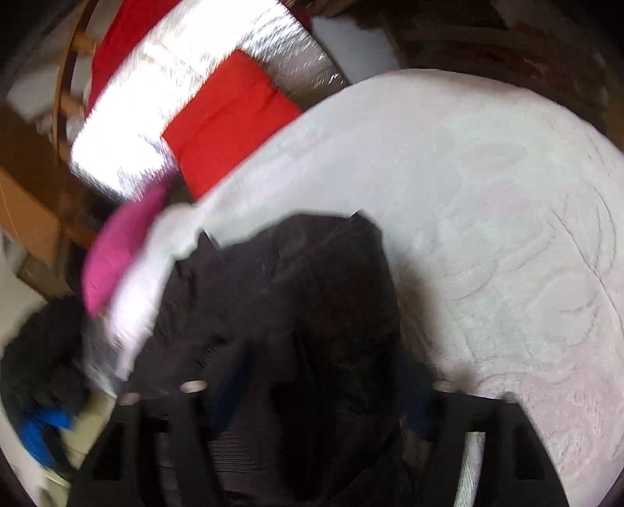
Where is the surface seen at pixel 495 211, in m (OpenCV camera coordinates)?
(0.119, -0.042, 0.124)

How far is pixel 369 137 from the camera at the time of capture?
0.814 ft

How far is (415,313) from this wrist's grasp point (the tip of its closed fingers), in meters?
0.058

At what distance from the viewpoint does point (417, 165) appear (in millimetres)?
182

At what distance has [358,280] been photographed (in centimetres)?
11.8

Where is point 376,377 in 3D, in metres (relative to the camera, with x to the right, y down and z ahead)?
(0.027, 0.047, 0.100)

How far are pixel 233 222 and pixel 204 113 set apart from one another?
48.9 centimetres

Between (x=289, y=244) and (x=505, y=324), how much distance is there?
0.502 feet

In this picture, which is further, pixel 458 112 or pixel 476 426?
pixel 458 112

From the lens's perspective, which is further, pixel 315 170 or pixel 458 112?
pixel 315 170

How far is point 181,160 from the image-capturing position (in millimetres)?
602

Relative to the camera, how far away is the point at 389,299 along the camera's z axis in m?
0.113

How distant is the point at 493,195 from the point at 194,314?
30.2 cm

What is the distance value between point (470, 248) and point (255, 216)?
255mm

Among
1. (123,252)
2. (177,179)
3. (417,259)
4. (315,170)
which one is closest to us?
(417,259)

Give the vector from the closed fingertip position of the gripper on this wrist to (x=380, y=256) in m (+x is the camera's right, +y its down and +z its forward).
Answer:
(0.032, -0.046, -0.008)

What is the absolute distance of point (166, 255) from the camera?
48.4cm

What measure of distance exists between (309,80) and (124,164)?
2.465 ft

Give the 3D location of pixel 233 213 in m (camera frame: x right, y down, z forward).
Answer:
(-0.128, -0.096, 0.353)

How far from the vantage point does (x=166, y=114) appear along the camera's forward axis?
0.568 m

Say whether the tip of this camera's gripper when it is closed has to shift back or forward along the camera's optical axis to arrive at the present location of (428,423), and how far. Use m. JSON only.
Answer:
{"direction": "back", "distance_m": 0.066}

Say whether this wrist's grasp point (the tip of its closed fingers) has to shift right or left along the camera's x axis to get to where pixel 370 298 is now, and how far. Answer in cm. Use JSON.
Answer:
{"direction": "right", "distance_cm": 2.5}

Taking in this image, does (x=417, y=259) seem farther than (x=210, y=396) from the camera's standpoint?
Yes

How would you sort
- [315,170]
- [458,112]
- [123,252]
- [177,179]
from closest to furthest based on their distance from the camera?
[458,112] < [315,170] < [123,252] < [177,179]

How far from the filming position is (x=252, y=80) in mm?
484

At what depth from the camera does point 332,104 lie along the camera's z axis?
394mm

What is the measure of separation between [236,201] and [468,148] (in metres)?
0.345
